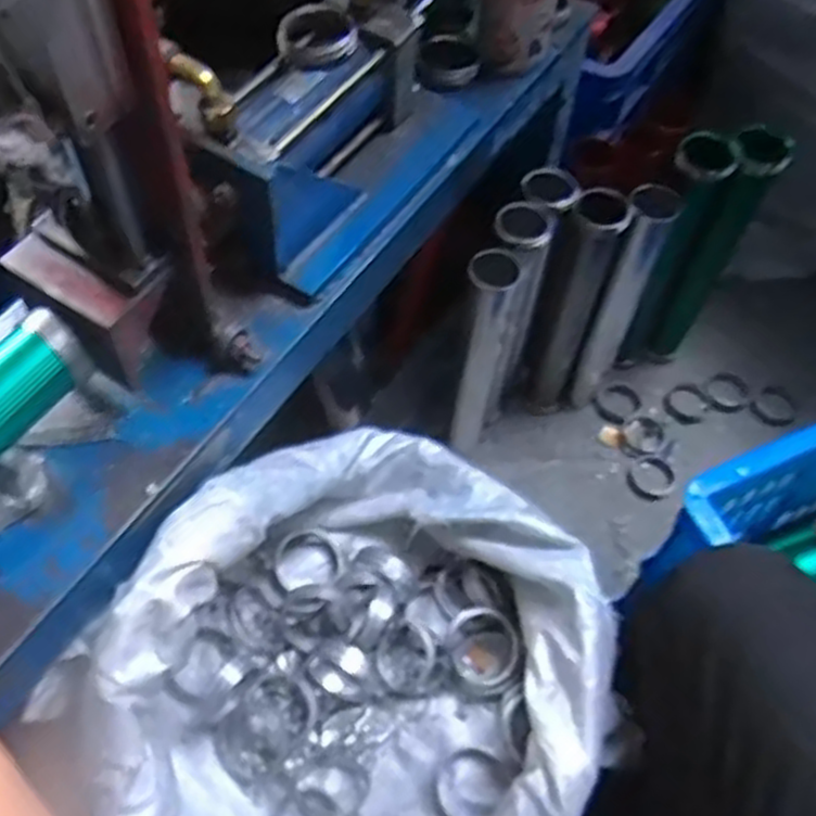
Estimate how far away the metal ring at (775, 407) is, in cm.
111.5
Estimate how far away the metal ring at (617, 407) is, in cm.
113.1
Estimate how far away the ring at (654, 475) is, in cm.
107.2
